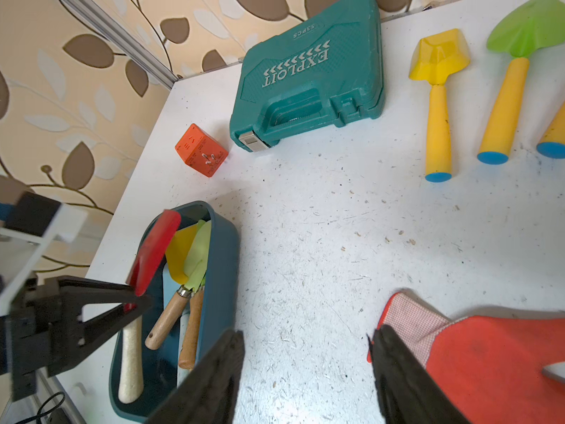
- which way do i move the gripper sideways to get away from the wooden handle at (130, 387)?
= right
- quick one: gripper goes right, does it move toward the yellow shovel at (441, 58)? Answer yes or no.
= Yes
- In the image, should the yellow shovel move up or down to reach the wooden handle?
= down
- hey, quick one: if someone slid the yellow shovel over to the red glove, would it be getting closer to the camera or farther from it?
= closer
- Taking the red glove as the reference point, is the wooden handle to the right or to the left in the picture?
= left
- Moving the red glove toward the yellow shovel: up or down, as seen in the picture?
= up
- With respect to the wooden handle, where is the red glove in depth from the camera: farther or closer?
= closer
